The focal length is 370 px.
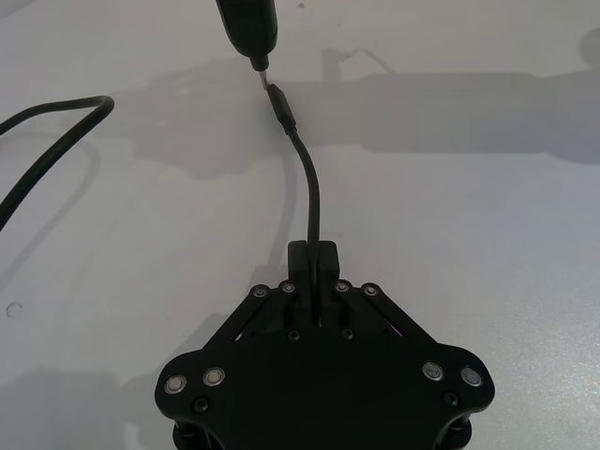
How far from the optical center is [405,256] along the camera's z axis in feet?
0.64

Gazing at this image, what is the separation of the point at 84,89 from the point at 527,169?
291mm

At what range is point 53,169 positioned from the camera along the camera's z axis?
21.0 cm

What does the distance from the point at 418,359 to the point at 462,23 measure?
29.6 centimetres

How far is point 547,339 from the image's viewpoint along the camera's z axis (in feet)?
0.59

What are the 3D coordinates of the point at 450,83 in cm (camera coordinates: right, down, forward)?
(10.8, -9.8, 26.5)

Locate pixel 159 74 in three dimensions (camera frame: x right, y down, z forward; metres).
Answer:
(-0.097, -0.099, 0.251)

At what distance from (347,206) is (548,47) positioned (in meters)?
0.24

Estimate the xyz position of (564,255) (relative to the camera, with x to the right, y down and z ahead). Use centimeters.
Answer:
(14.6, 2.0, 20.3)

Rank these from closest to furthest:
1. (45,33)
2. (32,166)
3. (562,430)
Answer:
(562,430), (32,166), (45,33)

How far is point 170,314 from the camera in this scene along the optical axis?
0.18 m

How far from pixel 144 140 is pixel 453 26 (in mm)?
256

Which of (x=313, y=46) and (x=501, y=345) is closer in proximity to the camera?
(x=501, y=345)

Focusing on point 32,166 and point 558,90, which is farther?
point 558,90

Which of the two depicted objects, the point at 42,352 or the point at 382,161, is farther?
the point at 382,161

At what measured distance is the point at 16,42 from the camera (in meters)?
0.26

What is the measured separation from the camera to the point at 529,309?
18.6 cm

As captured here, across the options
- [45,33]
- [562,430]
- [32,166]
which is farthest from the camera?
[45,33]

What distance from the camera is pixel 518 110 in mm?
258

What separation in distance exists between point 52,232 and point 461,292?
215 mm

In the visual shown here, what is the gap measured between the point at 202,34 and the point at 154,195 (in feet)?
0.47

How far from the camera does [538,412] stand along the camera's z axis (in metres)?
0.16

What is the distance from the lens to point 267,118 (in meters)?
0.24
